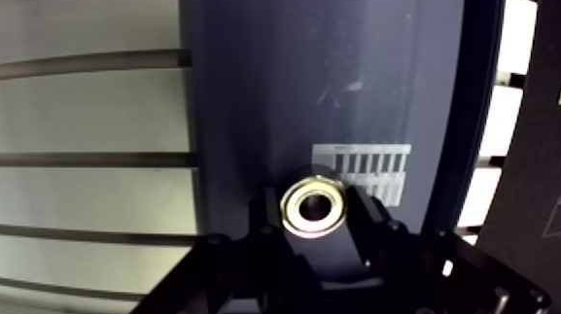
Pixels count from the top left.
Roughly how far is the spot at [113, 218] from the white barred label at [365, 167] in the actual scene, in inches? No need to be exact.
5 inches
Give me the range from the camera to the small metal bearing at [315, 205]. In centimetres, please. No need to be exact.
18 centimetres
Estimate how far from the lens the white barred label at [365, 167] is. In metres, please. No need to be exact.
0.18 metres
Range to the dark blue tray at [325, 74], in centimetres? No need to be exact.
16 centimetres
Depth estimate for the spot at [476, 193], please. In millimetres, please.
205 millimetres
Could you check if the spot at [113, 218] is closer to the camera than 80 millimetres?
Nope
